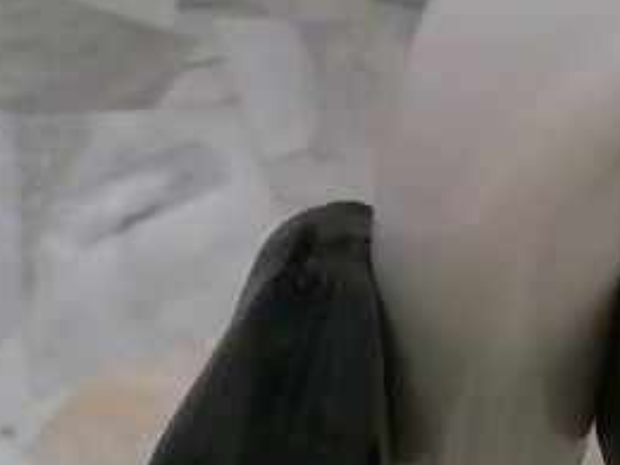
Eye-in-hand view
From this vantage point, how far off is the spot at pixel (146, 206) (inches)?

around 44.8 inches

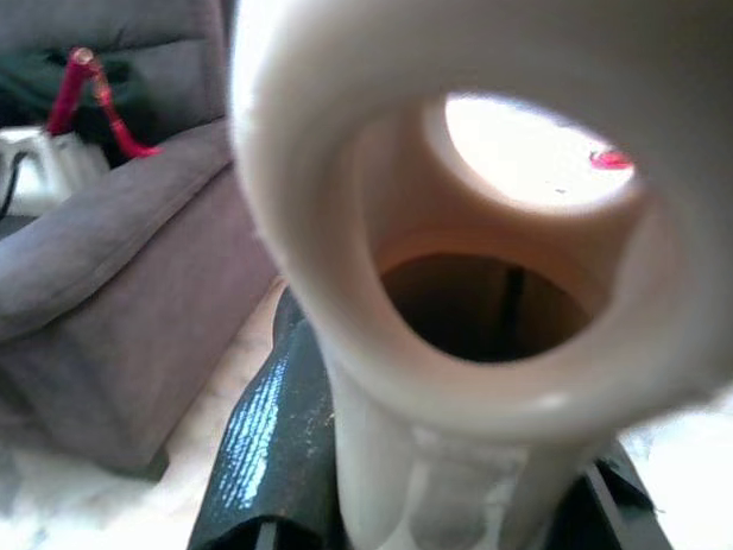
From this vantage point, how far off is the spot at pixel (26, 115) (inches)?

around 35.0 inches

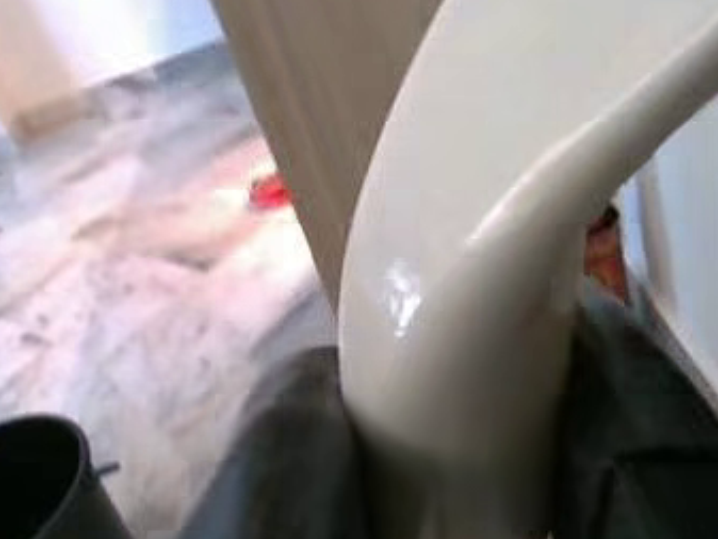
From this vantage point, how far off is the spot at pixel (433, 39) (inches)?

around 2.9 inches

